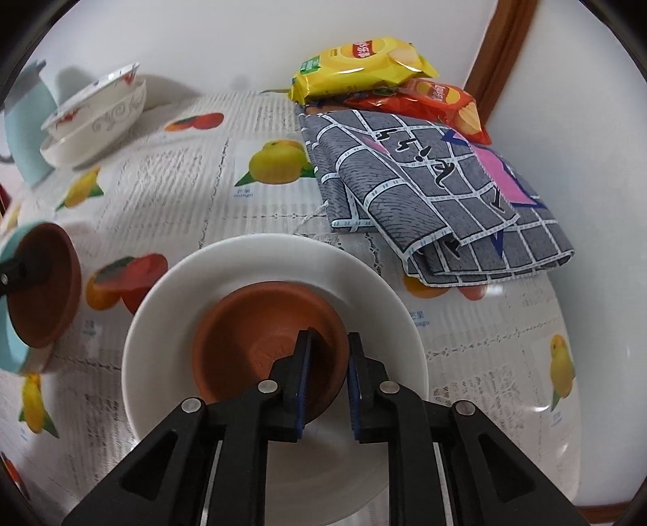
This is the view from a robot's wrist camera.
Judge whether the spot at pixel x=116, y=278 lies more than 300 mm away from the camera. (yes/no) Answer: no
Can you tell how much farther the camera is from the spot at pixel x=180, y=154 than from the spot at pixel x=436, y=216? Answer: 86 mm
What's the spatial distance between the spot at pixel x=116, y=278 and the spot at pixel x=243, y=329? Answer: 128 mm
